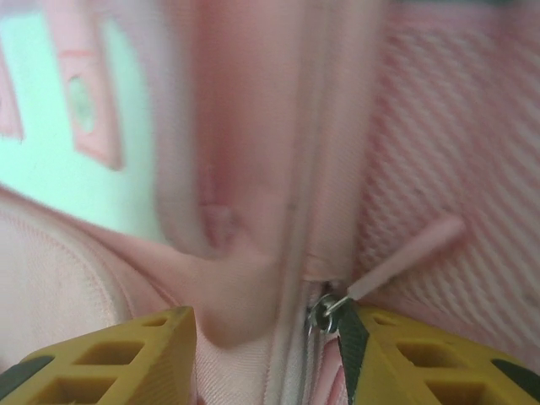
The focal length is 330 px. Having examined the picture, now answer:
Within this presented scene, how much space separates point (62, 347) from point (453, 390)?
0.076 metres

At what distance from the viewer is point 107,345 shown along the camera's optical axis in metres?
0.071

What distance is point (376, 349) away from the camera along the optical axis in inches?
2.65

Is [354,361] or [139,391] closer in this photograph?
[139,391]

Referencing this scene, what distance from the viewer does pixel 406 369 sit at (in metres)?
0.060

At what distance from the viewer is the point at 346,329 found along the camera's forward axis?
0.285 ft

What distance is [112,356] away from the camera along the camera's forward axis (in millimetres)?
72

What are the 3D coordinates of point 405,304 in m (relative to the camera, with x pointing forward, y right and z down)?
(0.081, 0.033, 0.025)

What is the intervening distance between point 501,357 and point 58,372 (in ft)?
0.271

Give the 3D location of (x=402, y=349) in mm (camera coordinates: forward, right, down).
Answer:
(70, 28, 32)

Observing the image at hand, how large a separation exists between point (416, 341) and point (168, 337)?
5.4 cm

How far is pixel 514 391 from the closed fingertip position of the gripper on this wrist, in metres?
0.056

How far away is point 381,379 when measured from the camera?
64 mm

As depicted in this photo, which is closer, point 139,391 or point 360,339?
point 139,391

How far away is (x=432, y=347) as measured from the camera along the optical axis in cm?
7.1

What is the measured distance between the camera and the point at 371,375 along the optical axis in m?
0.070

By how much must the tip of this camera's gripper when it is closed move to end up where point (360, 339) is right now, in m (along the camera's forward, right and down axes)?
(-0.017, 0.021, -0.002)

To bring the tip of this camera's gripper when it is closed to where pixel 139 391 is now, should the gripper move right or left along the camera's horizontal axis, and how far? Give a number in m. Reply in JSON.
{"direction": "left", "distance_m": 0.023}

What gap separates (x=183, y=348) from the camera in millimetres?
82

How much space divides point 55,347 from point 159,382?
2.3 centimetres

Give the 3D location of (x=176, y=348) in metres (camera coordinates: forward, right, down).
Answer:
(0.077, -0.021, 0.034)
